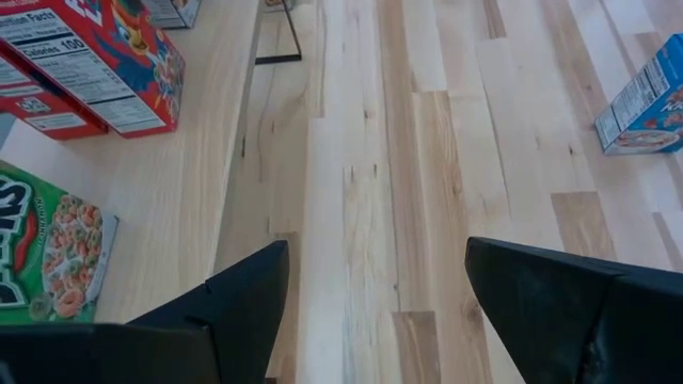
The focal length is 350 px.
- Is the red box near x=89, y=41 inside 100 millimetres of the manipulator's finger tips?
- no
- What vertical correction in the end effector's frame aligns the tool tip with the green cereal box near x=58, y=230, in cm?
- The up/down offset of the green cereal box near x=58, y=230 from the tool axis, in the end effector's frame, is 2.7 centimetres down.
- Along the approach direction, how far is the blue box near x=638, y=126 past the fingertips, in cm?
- 23.2 centimetres in the pointing direction.
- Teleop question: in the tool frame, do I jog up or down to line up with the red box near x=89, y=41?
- To aim directly at the red box near x=89, y=41, the end effector must shift, in its own frame, up.
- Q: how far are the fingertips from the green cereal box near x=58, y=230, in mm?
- About 184 millimetres from the green cereal box near x=58, y=230.
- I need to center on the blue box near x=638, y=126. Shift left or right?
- Right!
